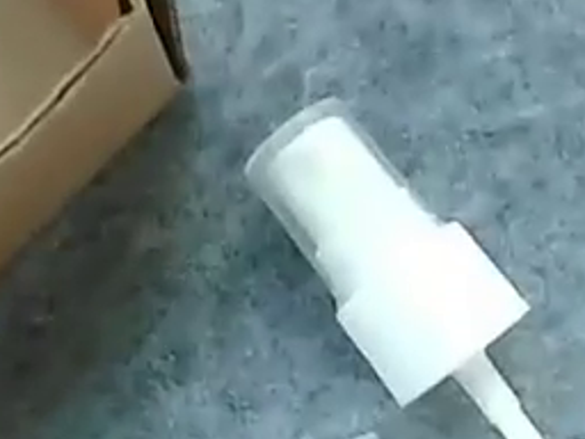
Find the depth of point (145,348). (Unit: cm)
The depth is 15.7 cm.
Is point (458,19) at less than 20 cm from the camera?
Yes
How far away from the viewer does point (106,177) sit? (Unit: cm)
16.2 cm from the camera.
Estimate the distance between the camera and point (385,389). (Unit: cm)
About 15.5 cm from the camera.
Range to point (44,85)? (Unit: cm)
Maybe 16.4 cm.
